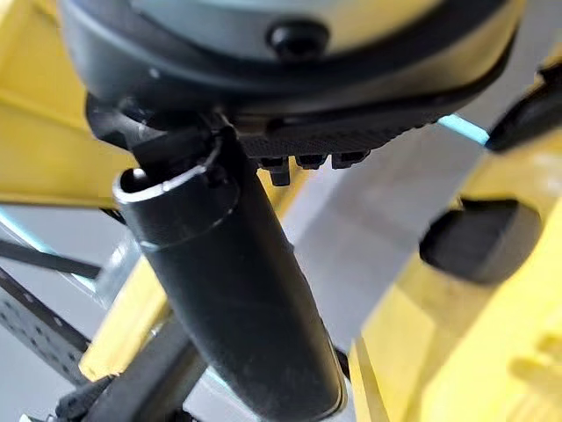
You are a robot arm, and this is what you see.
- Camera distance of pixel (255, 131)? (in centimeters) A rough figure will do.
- about 7 cm
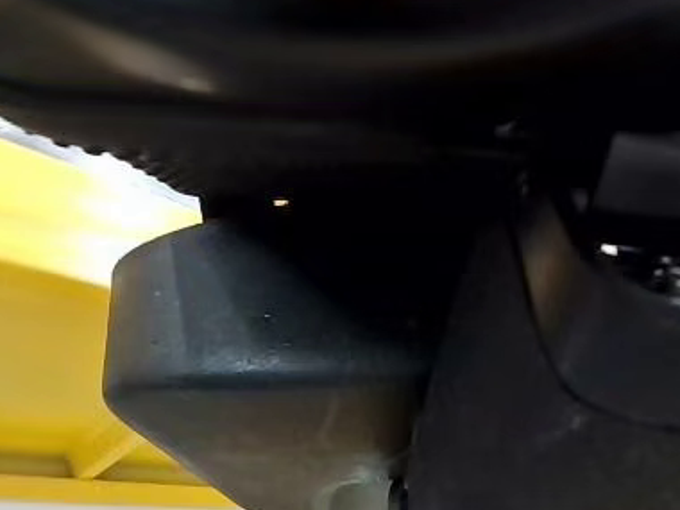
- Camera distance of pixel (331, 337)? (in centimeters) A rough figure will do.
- about 8 cm
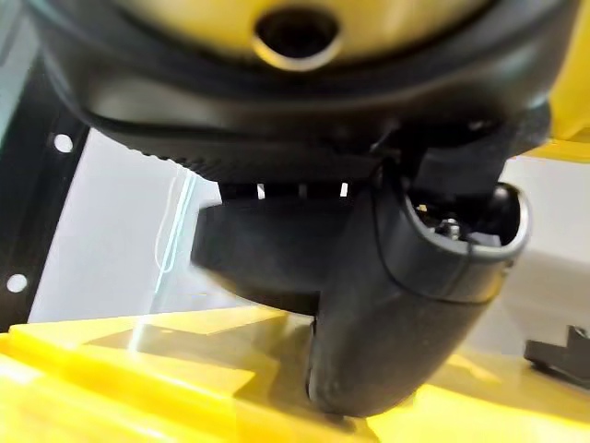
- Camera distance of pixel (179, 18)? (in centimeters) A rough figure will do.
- about 4 cm
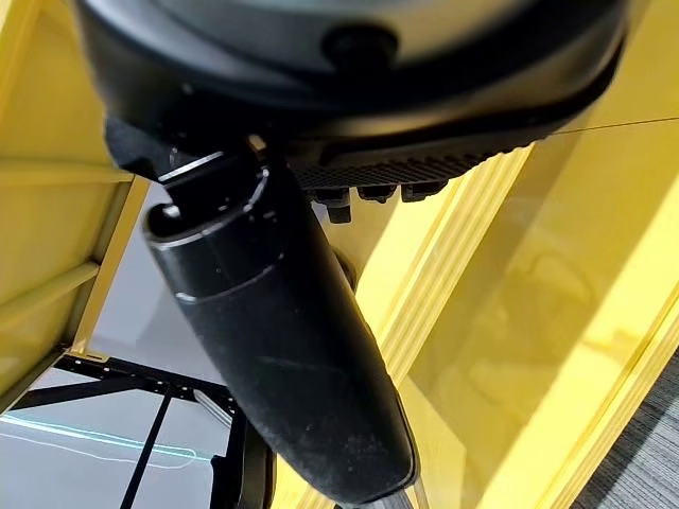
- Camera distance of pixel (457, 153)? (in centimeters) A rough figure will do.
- about 7 cm
